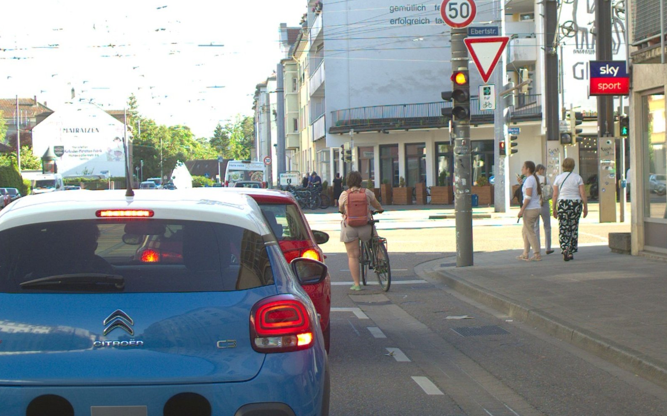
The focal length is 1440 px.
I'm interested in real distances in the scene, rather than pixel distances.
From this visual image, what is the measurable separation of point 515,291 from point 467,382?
6.68m

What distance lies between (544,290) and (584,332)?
454cm

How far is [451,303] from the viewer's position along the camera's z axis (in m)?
18.0

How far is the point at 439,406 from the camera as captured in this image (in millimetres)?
9972

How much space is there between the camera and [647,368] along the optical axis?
1092 centimetres

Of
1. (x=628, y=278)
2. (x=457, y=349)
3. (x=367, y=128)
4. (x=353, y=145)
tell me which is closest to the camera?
(x=457, y=349)

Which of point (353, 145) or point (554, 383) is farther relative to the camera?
point (353, 145)

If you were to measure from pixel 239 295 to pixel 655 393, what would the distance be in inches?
211

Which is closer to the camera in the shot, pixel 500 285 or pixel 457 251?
pixel 500 285

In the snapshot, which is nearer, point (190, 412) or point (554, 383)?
point (190, 412)

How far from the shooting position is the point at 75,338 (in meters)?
5.57

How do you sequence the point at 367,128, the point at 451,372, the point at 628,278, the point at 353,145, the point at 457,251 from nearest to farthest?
the point at 451,372, the point at 628,278, the point at 457,251, the point at 367,128, the point at 353,145

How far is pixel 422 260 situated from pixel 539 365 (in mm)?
14601

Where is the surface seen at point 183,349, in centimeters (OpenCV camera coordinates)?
(-58, 55, 562)

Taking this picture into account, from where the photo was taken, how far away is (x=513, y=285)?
18.6 meters

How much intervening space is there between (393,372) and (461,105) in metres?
63.1

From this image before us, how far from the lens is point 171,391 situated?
557 cm

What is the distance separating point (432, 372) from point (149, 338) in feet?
20.8

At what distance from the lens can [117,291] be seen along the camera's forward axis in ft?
18.3

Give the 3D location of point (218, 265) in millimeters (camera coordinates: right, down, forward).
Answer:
(-456, 228, 5706)

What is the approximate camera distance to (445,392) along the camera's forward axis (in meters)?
10.6

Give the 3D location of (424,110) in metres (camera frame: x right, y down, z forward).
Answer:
(4.69, -5.00, 74.09)

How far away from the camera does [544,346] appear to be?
518 inches
